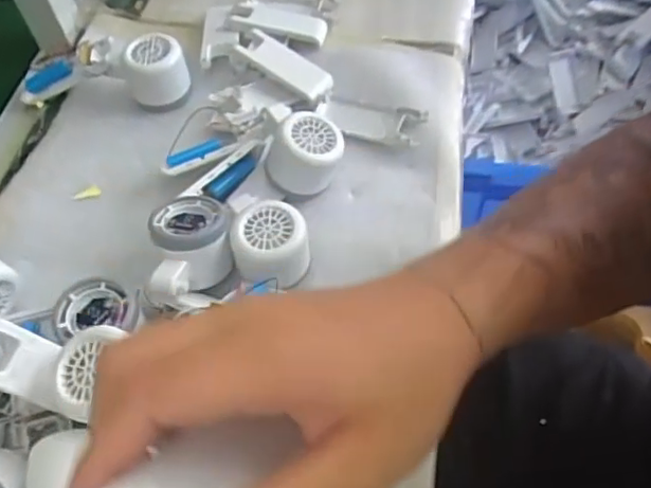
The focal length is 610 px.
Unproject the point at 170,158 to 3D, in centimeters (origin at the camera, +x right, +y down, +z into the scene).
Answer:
(-13.4, -7.5, 53.4)

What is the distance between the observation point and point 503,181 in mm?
628

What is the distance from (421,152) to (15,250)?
0.359m

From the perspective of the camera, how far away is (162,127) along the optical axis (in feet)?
1.968

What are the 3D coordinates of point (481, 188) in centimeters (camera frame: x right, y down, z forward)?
(15.9, -5.6, 62.8)

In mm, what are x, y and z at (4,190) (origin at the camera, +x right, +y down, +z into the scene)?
(-285, -48, 548)

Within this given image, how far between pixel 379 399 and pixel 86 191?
16.68 inches

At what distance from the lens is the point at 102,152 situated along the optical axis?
58.0 cm

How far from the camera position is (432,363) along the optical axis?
22.6 cm

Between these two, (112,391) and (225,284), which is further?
(225,284)

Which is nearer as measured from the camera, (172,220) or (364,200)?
(172,220)

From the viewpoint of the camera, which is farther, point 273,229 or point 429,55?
point 429,55

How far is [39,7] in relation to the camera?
63.3 centimetres

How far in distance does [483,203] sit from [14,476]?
48.2 centimetres

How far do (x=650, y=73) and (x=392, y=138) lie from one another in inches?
20.17

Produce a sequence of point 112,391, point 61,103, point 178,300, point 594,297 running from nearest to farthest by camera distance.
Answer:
1. point 112,391
2. point 594,297
3. point 178,300
4. point 61,103

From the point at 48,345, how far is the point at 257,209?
17.2 centimetres

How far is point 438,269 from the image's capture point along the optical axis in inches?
10.50

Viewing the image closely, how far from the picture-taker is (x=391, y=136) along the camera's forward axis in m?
0.560

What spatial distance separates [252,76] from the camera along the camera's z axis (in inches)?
24.14

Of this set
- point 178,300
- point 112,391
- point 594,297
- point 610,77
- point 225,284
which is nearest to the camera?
point 112,391

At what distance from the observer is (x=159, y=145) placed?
1.932ft

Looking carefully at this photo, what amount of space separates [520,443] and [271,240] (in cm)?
25.8
